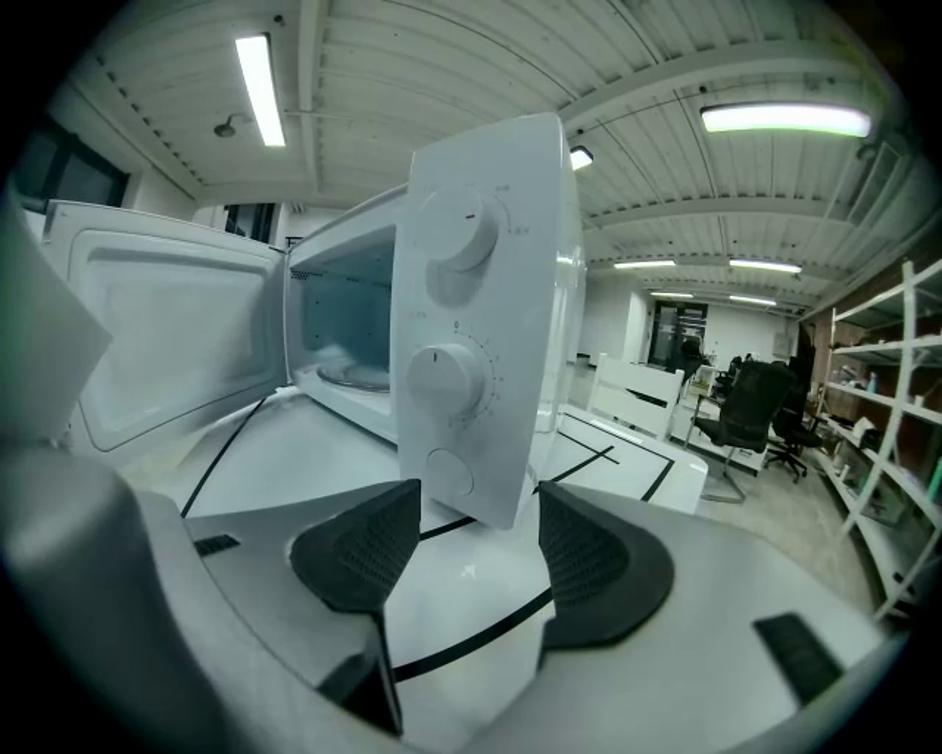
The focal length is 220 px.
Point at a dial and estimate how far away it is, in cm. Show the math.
Position in the image: (446, 376)
Edges: (445, 345), (445, 414)
Size in pixels = 414 − 345 = 69 px
Real size ≈ 3.4 cm
Distance = focal length × real size / size in pixels = 220 × 3.4 / 69 = 10.8 cm
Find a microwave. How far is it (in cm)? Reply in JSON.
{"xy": [423, 315], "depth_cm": 11.9}
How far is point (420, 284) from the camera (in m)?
0.116
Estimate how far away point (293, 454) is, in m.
0.183
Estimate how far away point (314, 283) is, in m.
0.340
